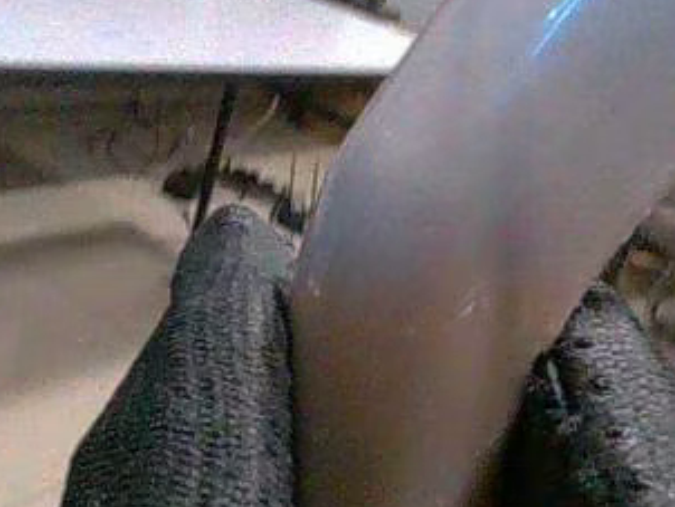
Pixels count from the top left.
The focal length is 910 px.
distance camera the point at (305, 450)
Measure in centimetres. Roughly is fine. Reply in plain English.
Judging by eye, the point at (305, 450) is 7 centimeters from the camera.
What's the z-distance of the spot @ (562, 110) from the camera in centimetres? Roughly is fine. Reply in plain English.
From the lens, the spot @ (562, 110) is about 7 centimeters away.
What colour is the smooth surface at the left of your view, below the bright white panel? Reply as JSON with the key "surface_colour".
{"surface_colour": "beige"}
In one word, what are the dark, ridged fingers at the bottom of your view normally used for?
Gripping
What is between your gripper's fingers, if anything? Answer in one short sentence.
A smooth, pale, bent object with a slightly translucent look is between my fingers.
